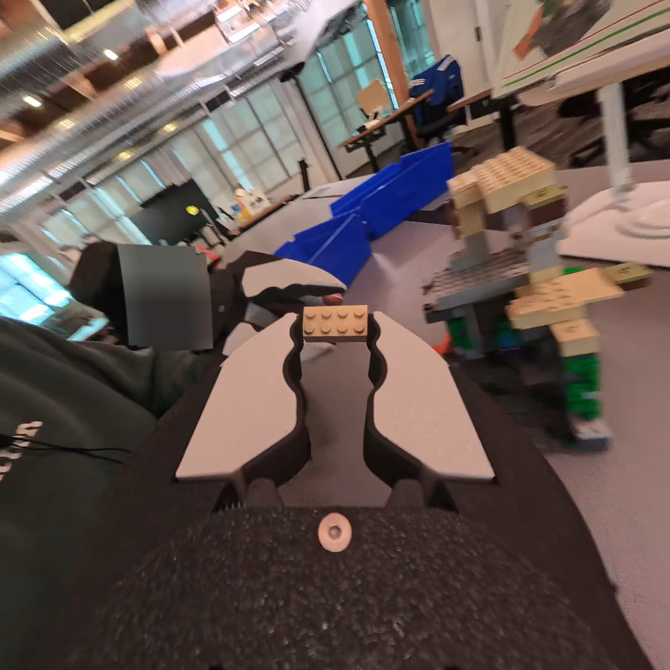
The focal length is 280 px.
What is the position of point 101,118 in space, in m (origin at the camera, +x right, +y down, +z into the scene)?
(-3.317, -3.065, 3.985)

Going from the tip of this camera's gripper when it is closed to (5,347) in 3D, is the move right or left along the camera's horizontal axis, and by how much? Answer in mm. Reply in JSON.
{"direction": "left", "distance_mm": 307}

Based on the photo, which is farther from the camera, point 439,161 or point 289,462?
point 439,161

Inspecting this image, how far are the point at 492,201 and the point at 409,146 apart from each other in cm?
374.2

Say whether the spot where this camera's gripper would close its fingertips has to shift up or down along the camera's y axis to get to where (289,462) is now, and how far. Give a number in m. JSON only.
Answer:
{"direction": "down", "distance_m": 0.042}

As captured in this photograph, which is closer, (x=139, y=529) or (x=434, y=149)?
(x=139, y=529)

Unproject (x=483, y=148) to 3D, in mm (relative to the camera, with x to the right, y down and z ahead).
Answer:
(1910, -2398, 3608)

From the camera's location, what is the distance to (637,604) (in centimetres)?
13.4

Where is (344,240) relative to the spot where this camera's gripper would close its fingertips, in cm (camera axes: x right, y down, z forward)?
(2.0, -17.7, 41.2)

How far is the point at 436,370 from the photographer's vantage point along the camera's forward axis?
92 mm

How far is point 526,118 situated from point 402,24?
3.218 metres

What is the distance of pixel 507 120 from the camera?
2.022 m

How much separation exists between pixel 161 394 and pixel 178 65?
18.624ft

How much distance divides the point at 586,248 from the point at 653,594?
1.075ft

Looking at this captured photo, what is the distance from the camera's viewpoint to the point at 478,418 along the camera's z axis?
0.247 feet

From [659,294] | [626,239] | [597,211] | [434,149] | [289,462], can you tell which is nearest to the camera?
[289,462]

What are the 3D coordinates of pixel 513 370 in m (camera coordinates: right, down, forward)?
(0.160, 0.032, 0.253)

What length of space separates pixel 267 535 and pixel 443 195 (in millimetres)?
835

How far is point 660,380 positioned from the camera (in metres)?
0.198

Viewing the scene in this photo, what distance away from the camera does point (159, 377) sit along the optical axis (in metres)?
0.384

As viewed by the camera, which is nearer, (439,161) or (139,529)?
(139,529)

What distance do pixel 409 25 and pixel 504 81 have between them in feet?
22.603

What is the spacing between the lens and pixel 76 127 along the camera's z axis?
3867mm

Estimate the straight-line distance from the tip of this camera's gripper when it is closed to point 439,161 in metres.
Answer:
0.735

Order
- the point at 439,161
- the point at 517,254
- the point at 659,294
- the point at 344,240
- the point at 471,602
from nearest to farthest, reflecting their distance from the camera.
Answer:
the point at 471,602, the point at 517,254, the point at 659,294, the point at 344,240, the point at 439,161

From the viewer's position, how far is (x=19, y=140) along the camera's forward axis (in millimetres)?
3782

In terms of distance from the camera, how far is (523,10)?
317 mm
